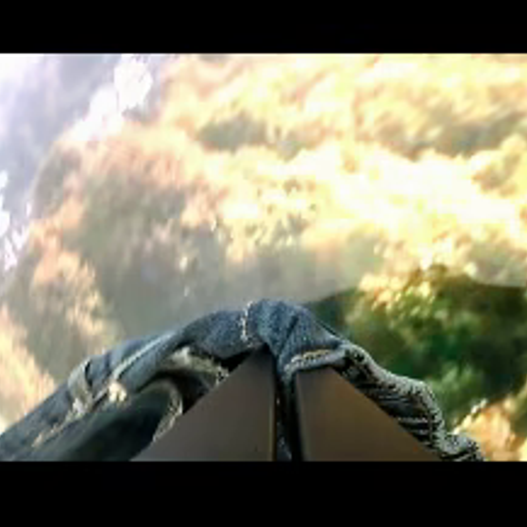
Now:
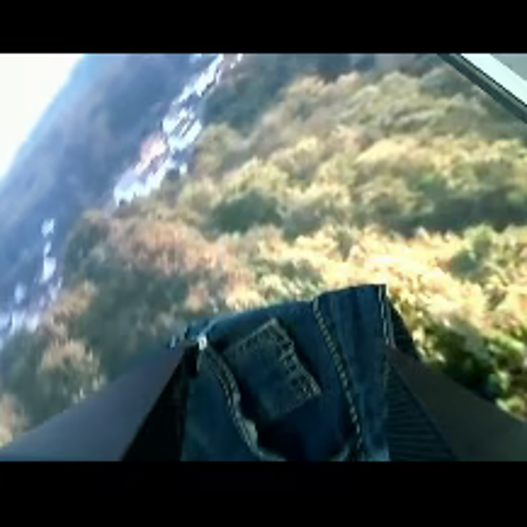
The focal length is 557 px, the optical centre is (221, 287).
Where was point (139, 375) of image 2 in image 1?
on the gripper
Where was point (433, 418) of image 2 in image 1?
on the gripper
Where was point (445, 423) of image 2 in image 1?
on the gripper
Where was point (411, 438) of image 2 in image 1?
on the gripper
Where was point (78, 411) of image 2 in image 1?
on the gripper
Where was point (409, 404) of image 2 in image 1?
on the gripper
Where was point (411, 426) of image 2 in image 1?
on the gripper
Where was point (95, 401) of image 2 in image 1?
on the gripper
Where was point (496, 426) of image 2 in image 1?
on the gripper
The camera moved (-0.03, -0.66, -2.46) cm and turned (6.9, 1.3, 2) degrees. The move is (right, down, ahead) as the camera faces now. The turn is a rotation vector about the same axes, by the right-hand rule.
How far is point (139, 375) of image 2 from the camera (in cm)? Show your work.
Same point in image 1: it moves with the camera, so can't triangulate
Depth ≈ 14.0 cm
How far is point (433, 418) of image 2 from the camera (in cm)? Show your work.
Same point in image 1: it moves with the camera, so can't triangulate
Depth ≈ 12.5 cm
